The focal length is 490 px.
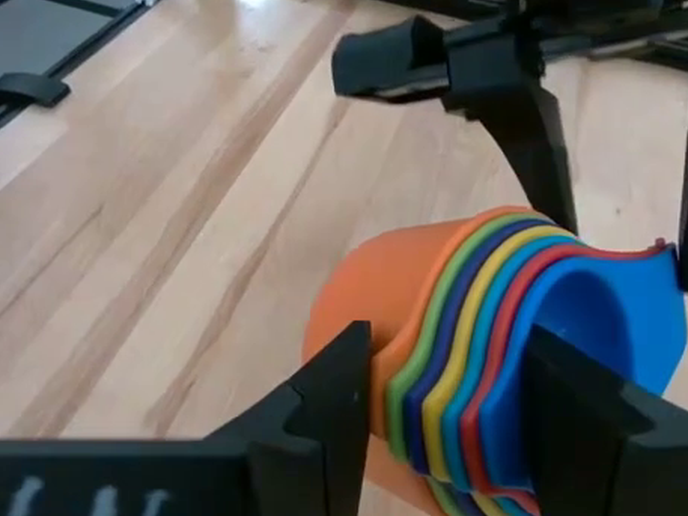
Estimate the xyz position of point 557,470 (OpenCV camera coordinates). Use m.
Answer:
(0.033, 0.033, 0.073)

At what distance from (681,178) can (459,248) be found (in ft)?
1.202

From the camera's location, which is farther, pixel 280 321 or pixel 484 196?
pixel 484 196

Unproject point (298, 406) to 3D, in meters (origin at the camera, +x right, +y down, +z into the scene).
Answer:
(-0.006, 0.020, 0.067)

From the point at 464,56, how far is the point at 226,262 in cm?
20.4

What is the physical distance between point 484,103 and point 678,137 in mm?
347

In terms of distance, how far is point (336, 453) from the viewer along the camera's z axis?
0.224 ft

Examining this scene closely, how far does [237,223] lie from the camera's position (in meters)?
0.328

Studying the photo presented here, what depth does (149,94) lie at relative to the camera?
40.8cm

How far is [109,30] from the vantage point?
46.3cm

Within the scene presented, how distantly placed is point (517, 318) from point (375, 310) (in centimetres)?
3.1

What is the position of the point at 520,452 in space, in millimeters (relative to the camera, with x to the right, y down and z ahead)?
(32, 36, 87)

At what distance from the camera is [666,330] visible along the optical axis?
0.124m

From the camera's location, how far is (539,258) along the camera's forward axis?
97 mm

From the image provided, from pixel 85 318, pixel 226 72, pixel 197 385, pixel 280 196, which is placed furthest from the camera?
pixel 226 72

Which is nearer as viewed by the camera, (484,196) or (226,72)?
(484,196)

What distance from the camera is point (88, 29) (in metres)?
0.463

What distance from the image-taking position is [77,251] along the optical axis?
313 mm

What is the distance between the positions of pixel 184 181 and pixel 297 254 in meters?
0.104

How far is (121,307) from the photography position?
0.290m

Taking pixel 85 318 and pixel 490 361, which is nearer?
pixel 490 361

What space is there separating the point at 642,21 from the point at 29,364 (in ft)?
1.026

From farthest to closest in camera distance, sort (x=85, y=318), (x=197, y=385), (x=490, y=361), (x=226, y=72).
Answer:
(x=226, y=72), (x=85, y=318), (x=197, y=385), (x=490, y=361)
